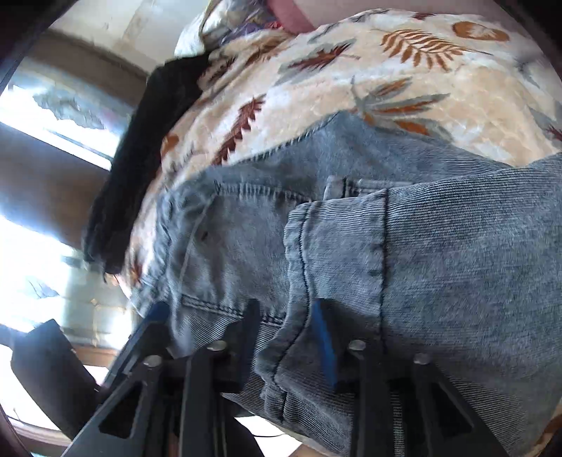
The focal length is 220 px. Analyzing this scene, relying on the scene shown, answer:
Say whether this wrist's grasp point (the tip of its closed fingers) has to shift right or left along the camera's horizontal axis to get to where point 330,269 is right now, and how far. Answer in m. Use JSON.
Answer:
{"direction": "right", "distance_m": 0.023}

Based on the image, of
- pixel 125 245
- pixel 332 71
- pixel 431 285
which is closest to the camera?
pixel 431 285

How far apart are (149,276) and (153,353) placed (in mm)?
170

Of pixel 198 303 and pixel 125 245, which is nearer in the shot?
pixel 198 303

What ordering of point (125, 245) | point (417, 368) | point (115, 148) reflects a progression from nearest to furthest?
point (417, 368)
point (125, 245)
point (115, 148)

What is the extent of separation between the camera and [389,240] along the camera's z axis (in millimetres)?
93

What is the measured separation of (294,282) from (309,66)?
1.068 feet

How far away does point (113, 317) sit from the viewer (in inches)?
32.95

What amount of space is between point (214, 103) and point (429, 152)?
15.16 inches

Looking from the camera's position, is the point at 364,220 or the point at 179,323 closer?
the point at 364,220

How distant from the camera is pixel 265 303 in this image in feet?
0.491

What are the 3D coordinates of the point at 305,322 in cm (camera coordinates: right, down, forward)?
(1.2, 4.4, 12.2)

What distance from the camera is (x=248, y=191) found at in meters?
0.182

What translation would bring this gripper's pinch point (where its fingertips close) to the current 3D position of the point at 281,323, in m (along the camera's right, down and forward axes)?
(-0.004, 0.015, 0.013)

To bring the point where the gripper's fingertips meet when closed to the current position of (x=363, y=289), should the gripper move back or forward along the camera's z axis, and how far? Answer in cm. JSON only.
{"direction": "back", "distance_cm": 2.8}

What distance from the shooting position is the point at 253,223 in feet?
0.563

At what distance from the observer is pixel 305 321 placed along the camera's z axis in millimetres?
123

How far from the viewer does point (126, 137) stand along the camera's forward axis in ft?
1.214

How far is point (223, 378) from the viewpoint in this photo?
0.063 m

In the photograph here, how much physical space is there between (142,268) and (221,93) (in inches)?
14.58

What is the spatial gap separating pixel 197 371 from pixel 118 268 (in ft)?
1.683

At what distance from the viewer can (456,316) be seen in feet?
0.246

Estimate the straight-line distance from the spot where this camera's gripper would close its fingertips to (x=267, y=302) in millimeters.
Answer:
24

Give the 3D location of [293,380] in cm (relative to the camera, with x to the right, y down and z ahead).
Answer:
(0.5, 6.8, 9.6)

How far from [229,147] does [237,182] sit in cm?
13.1

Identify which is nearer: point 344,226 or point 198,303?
point 344,226

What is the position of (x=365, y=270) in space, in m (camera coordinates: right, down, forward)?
(0.039, 0.011, 0.099)
